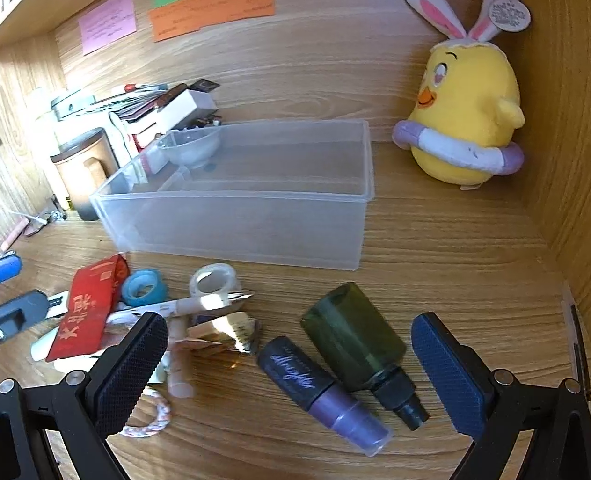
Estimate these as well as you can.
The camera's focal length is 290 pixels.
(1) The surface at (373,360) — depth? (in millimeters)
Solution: It's roughly 135 mm from the lens.
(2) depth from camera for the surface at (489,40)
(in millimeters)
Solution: Depth: 233 mm.
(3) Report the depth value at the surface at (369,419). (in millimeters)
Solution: Looks like 126 mm.
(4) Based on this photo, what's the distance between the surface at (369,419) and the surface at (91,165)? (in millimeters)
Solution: 366 mm
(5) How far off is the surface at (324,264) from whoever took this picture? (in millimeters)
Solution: 233 mm, roughly.
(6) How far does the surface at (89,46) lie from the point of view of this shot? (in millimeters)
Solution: Maybe 351 mm.
